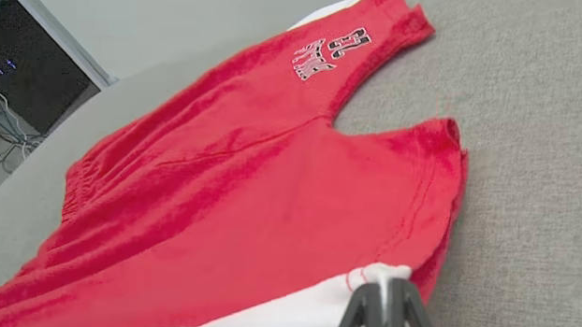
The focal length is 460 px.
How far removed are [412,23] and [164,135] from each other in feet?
0.648

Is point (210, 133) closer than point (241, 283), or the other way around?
point (241, 283)

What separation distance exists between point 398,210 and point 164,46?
1.047 m

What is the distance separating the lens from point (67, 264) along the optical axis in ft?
0.956

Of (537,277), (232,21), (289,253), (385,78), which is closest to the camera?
(537,277)

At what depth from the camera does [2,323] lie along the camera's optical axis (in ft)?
0.871

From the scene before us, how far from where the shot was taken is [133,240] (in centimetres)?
28.6

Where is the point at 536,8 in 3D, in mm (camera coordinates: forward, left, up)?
(293, -155, 99)

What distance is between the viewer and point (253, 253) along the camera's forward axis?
0.229m

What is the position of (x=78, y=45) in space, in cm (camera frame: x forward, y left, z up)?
(127.6, 49.6, 27.0)

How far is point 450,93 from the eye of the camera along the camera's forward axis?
268 mm

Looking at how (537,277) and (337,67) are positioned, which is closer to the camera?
(537,277)

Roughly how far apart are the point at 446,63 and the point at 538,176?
13.0cm

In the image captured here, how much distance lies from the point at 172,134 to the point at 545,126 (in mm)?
259

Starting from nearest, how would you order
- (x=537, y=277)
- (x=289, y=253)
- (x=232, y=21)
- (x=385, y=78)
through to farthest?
1. (x=537, y=277)
2. (x=289, y=253)
3. (x=385, y=78)
4. (x=232, y=21)

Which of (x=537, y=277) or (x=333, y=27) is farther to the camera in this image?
(x=333, y=27)

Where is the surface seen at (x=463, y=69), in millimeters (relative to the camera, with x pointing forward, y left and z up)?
(279, -103, 57)

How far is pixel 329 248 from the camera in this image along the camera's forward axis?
0.673 feet

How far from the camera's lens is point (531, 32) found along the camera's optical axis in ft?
0.891

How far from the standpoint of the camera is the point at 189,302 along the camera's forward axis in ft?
0.727

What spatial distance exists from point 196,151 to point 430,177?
0.172 m

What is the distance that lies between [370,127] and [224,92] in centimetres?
14.1

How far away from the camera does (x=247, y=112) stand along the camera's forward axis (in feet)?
1.131
